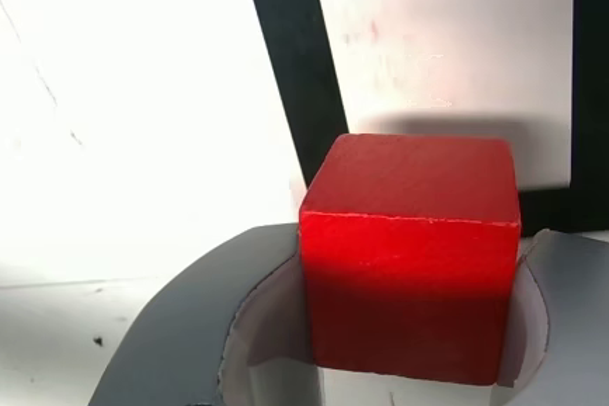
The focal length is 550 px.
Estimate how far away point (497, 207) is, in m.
0.097
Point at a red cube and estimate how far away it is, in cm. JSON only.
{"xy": [411, 224], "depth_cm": 9.6}
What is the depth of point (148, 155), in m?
0.187
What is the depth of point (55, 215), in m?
0.214
